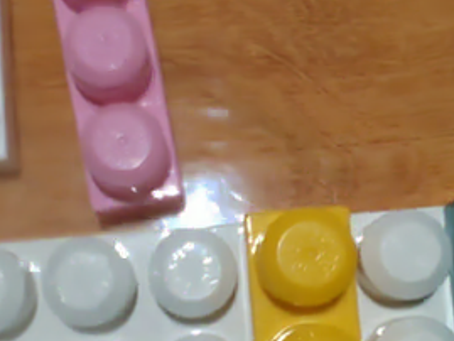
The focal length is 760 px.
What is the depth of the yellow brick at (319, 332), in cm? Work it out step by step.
Physical size ≈ 2.9 cm
Edge pixels: (255, 338), (358, 329)
Apparent size = √((358 - 255)² + (338 - 329)²) = 103 px
Depth = focal length · physical size / apparent size = 760 · 2.9 / 103 = 21.4 cm
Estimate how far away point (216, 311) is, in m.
0.233
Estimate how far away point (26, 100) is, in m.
0.272
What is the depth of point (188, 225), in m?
0.265
